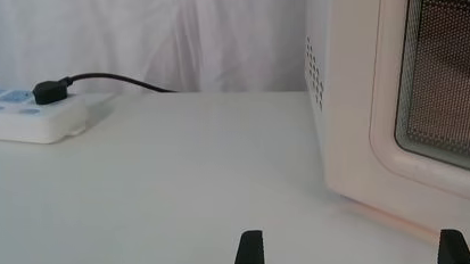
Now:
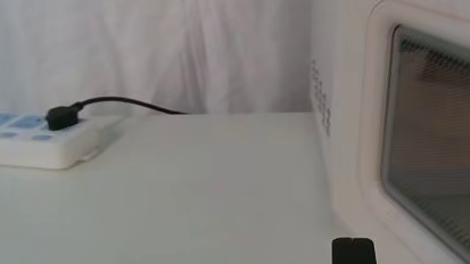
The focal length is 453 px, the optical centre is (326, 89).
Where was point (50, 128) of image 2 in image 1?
[38, 102]
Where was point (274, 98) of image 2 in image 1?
[269, 79]
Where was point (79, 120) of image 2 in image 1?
[68, 95]
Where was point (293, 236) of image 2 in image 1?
[283, 210]
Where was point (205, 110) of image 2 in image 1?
[198, 90]
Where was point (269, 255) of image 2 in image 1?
[258, 229]
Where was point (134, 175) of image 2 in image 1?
[123, 150]
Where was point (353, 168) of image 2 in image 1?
[346, 141]
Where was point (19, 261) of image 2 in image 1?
[1, 232]
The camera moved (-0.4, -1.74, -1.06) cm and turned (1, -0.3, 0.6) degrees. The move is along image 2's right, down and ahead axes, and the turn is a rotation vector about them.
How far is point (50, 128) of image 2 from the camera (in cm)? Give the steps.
Match in image 1: (38, 102)
Lens distortion: small
Corrected for the turn = (38, 102) rotated by (-1, 0.3, -0.6) degrees = (41, 113)
Disparity in y = 113 - 128 = -15 px
Pixels from centre = 113 - 89 = 24 px
Depth = (focal length × move down - pixels from centre × move ahead) / disparity = (453 × (-1.74) - 24 × (-1.06)) / (-15) = (-788.22 - (-25.44)) / (-15) = -762.78 / (-15) = 50.9 cm
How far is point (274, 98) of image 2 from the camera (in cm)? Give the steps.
Match in image 1: (269, 79)
Lens distortion: small
Corrected for the turn = (269, 79) rotated by (-1, 0.3, -0.6) degrees = (271, 87)
Disparity in y = 87 - 98 = -11 px
Pixels from centre = 87 - 89 = -2 px
Depth = (focal length × move down - pixels from centre × move ahead) / disparity = (453 × (-1.74) - (-2) × (-1.06)) / (-11) = (-788.22 - 2.12) / (-11) = -790.34 / (-11) = 71.8 cm
